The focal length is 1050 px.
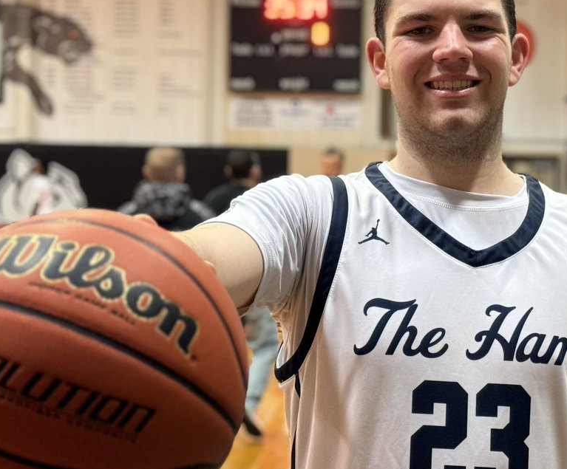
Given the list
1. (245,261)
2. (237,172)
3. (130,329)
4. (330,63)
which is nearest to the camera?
(130,329)

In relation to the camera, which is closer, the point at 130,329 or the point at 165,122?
the point at 130,329

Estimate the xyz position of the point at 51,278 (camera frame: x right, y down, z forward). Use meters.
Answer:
(-0.23, 0.04, 1.06)

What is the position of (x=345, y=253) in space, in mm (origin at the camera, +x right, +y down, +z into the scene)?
(81, 25, 1358)

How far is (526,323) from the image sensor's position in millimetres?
1327

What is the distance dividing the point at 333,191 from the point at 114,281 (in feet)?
1.44

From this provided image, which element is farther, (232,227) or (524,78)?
(524,78)

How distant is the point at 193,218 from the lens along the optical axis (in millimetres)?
4715

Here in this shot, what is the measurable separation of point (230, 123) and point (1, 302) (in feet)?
41.8

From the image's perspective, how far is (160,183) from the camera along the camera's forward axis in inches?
186

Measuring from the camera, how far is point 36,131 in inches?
545

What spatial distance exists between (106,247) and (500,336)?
537mm

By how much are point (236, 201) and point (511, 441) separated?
0.46 meters

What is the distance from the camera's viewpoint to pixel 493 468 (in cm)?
130

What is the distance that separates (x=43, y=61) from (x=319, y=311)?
1299 cm

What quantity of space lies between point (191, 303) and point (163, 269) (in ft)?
0.16

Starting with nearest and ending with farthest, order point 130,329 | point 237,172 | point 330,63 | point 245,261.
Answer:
point 130,329
point 245,261
point 237,172
point 330,63

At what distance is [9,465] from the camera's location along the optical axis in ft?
3.39

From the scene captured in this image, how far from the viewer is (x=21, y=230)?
1.08 metres

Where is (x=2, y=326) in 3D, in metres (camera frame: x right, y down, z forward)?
(-0.28, 0.09, 1.04)

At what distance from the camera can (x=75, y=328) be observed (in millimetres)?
1033

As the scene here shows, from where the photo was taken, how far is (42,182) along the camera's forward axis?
39.0ft
